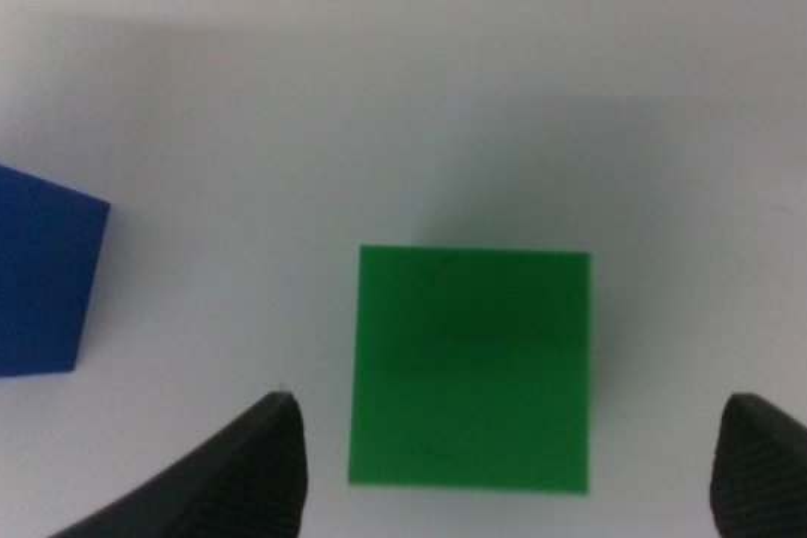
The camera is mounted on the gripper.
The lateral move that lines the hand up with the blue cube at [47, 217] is 0.11 m to the left.
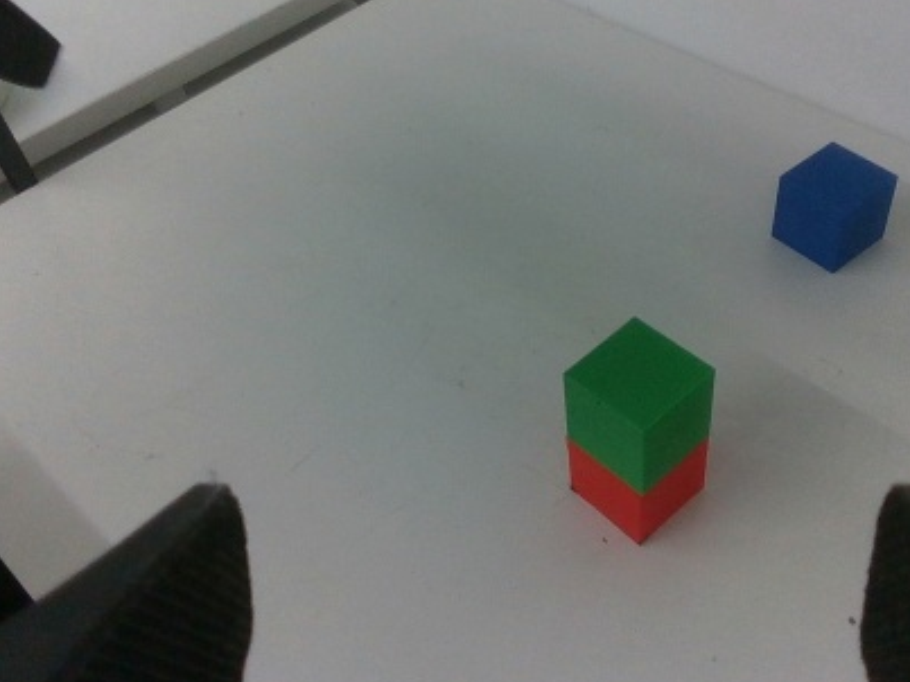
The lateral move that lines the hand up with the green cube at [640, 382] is 0.06 m to the right.
